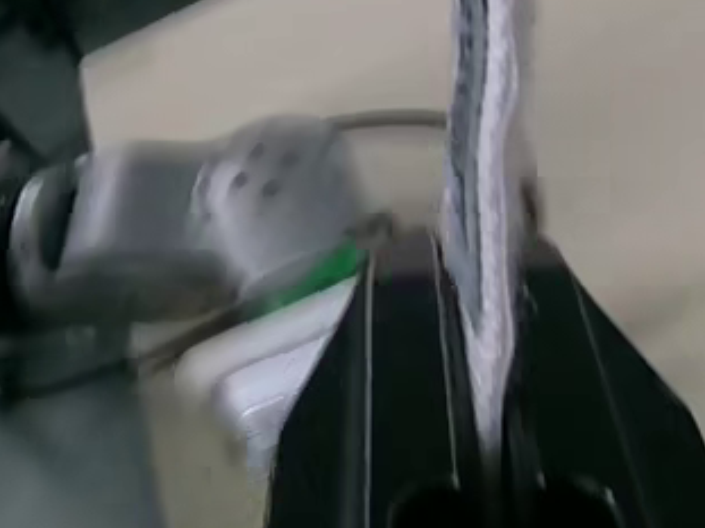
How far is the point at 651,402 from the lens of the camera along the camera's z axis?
6.7 cm

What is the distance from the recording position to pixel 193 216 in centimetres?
31.5

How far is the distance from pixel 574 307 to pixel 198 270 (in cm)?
25.6

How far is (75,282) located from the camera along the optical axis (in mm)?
315

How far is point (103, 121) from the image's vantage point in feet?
1.935

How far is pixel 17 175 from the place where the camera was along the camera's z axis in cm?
33.3

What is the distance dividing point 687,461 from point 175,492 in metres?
0.303

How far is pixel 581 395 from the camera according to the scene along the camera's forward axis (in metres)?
0.066

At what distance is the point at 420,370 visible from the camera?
6.9cm

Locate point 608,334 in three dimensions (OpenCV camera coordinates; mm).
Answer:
(21, 6, 71)

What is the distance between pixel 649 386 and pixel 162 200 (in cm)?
26.4

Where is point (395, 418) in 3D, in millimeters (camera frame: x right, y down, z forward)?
(3, 11, 66)

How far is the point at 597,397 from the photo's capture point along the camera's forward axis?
0.066 meters

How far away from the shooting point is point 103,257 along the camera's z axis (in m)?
0.309

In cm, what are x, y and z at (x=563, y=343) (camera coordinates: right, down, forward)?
(1.7, 0.6, 7.0)

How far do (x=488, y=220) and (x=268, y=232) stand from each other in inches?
8.45

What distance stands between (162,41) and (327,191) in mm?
404

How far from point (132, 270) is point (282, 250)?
6.5 cm
